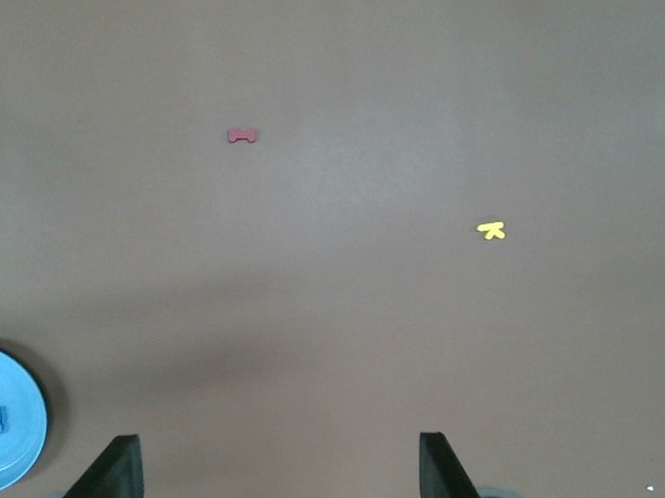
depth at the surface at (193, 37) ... 57.4 cm
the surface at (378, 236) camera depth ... 61.3 cm
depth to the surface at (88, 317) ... 57.9 cm
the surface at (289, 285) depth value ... 60.4 cm
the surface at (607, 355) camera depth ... 65.5 cm
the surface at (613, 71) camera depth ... 63.1 cm
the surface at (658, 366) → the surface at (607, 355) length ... 7.8 cm
